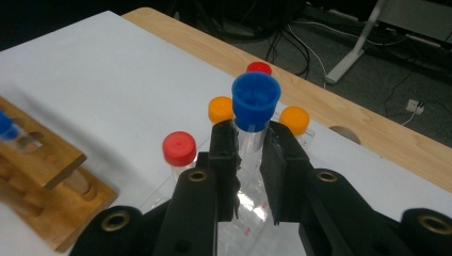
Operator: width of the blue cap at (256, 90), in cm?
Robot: 1.3
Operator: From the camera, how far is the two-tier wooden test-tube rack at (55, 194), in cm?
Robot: 23.5
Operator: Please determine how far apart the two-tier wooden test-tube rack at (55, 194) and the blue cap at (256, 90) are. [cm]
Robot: 25.8
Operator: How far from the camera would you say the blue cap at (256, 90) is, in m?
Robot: 0.071
